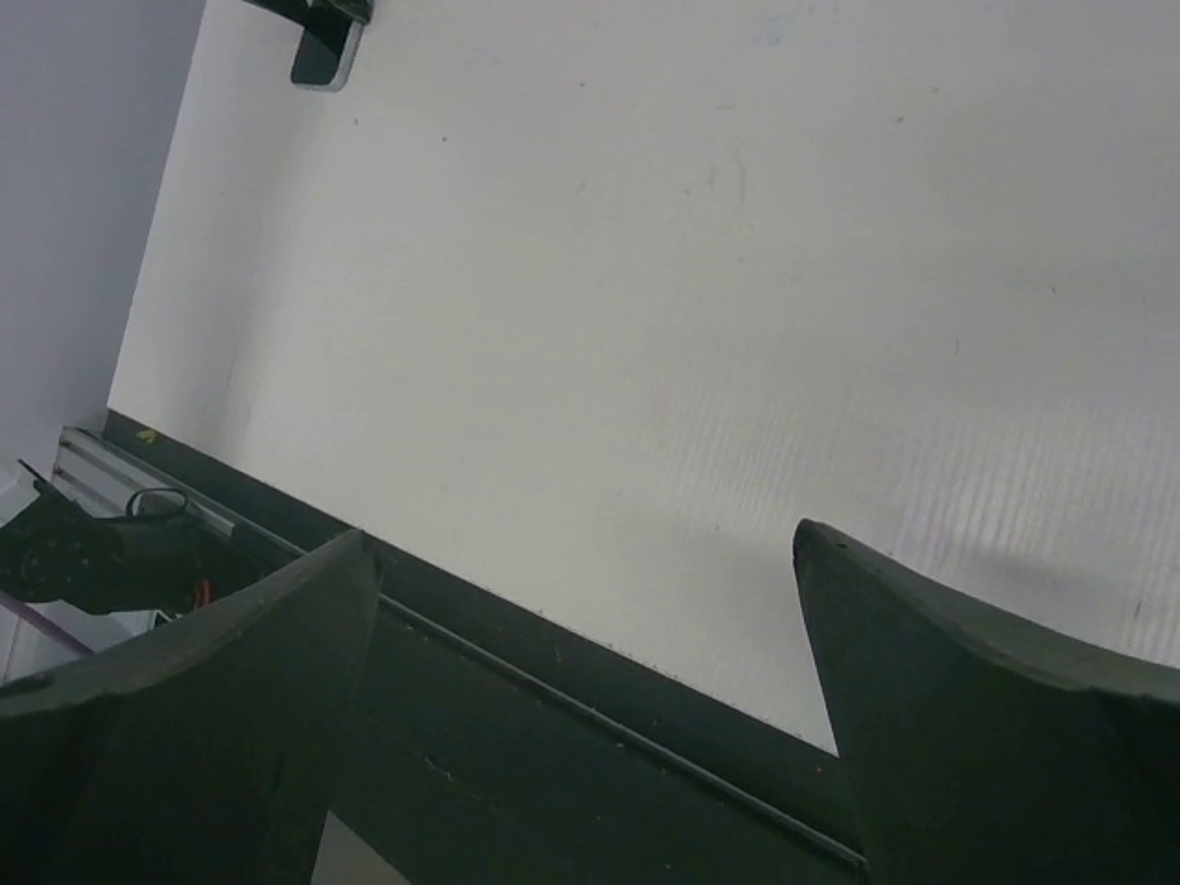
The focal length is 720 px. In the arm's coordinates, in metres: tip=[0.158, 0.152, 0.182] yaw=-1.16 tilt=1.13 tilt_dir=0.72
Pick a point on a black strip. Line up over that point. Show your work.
Black strip: pixel (771, 766)
Where the gripper would land: (825, 550)
Offset right in the picture ≈ -0.027 m
Offset up in the picture ≈ -0.087 m
Picture right, in the arm's axes = (cos(yaw), sin(yaw)) = (cos(-1.16), sin(-1.16)) = (0.399, -0.917)
Picture up, in the arm's axes = (-sin(yaw), cos(yaw)) = (0.917, 0.399)
Move = offset right * picture right + offset up * picture up = -0.027 * (0.399, -0.917) + (-0.087) * (0.917, 0.399) = (-0.091, -0.010) m
Target = tip + move = (0.158, 0.152) + (-0.091, -0.010) = (0.067, 0.142) m
Distance to move = sqrt((-0.091)^2 + (-0.010)^2) = 0.092 m
Already lined up (within 0.02 m)? 0.092 >= 0.02, so no
